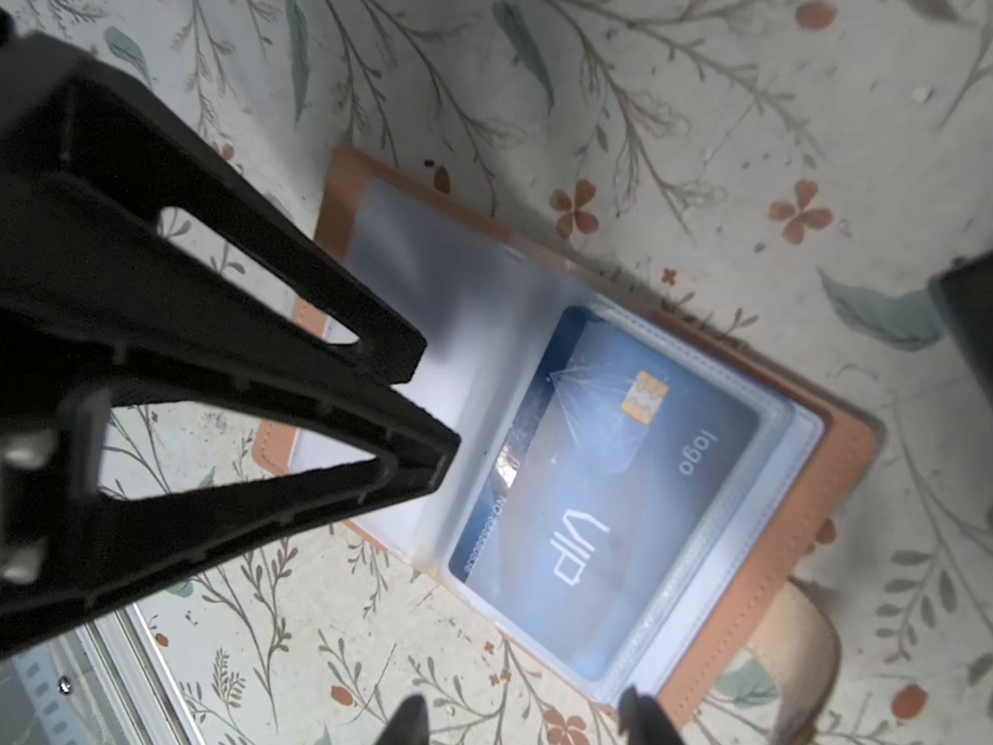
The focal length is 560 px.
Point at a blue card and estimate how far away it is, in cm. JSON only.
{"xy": [628, 436], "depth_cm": 14.2}
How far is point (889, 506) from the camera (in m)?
0.130
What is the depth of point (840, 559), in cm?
13.6
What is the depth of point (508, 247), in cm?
15.2
